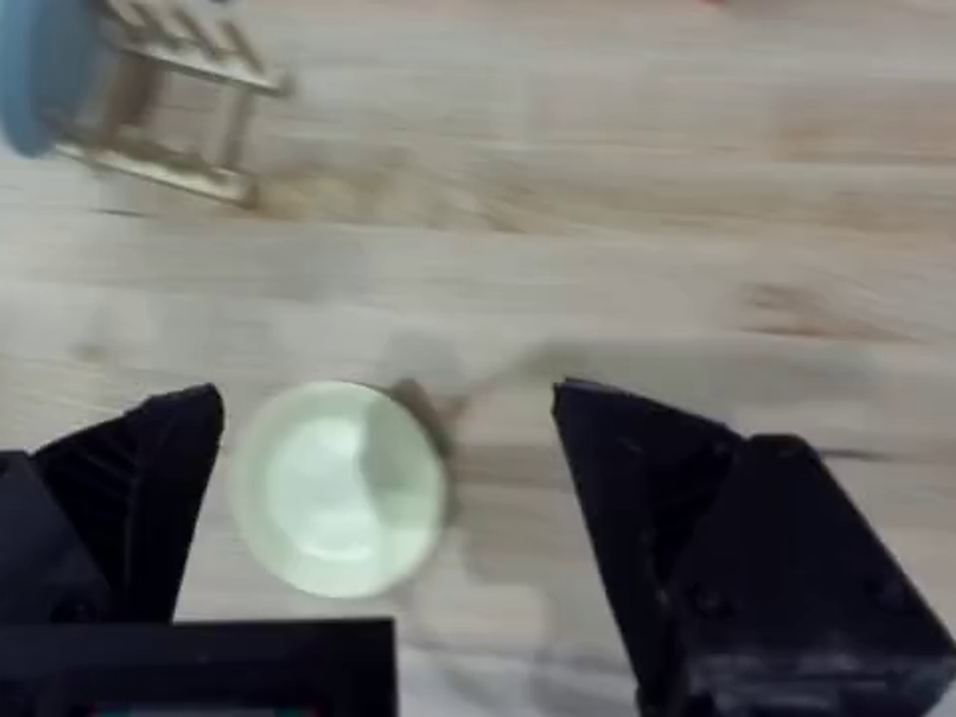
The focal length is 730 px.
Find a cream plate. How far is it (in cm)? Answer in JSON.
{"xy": [333, 488], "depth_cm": 39.6}
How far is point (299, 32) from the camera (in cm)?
42.5
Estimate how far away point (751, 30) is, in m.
0.390
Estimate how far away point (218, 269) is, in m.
0.421
